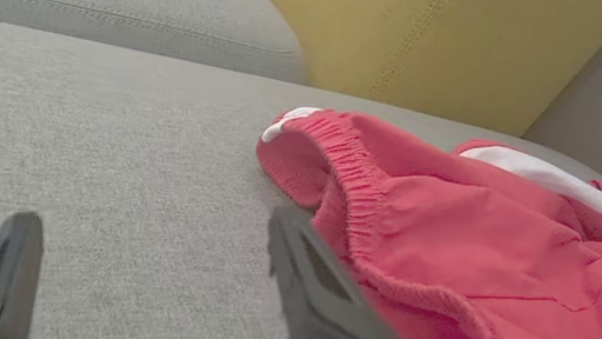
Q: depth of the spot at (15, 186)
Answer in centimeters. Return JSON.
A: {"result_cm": 21.2}
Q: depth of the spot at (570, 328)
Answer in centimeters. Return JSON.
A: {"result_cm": 28.2}
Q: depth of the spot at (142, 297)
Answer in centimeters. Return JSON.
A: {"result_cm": 20.2}
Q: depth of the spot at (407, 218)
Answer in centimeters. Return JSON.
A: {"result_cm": 26.5}
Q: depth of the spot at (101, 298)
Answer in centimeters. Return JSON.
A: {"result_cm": 19.2}
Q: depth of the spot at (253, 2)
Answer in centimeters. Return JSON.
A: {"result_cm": 68.7}
